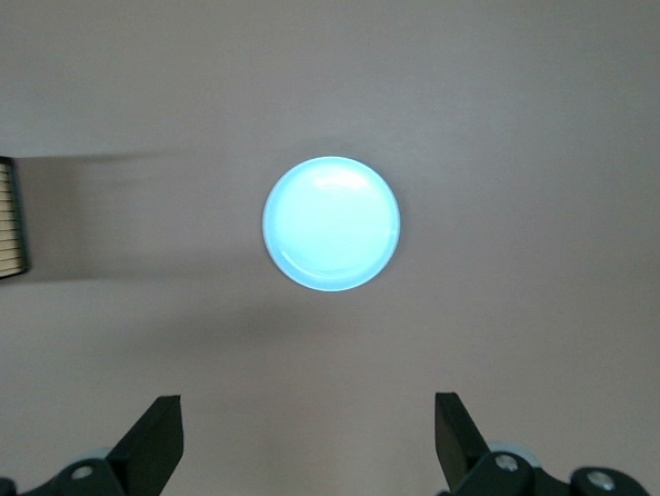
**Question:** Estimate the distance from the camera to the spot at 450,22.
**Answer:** 56.8 cm or so.

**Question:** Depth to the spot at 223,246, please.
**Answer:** About 60.8 cm.

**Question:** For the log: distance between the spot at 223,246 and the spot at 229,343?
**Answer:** 14.2 cm

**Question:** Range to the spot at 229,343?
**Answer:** Depth: 62.8 cm.

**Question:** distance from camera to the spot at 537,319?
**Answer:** About 62.6 cm from the camera.

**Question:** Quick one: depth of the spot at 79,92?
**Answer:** The depth is 57.8 cm.

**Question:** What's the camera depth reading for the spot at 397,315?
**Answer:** Estimated at 62.4 cm.

